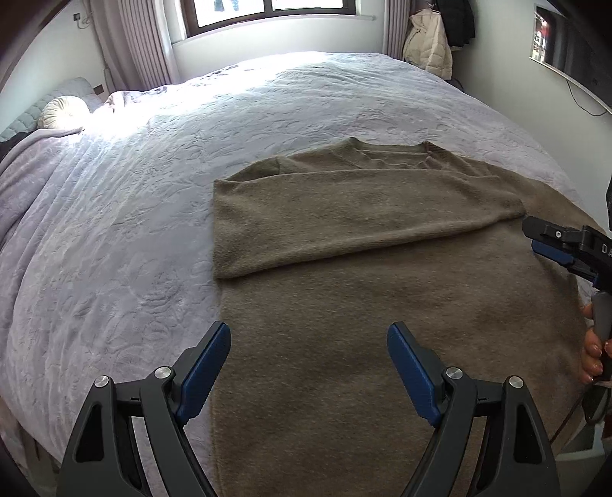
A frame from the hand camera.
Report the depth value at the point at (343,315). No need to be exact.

Around 17 cm.

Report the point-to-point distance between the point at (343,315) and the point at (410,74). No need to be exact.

Somewhere around 93 cm.

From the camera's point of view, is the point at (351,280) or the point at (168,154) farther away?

I'd go with the point at (168,154).

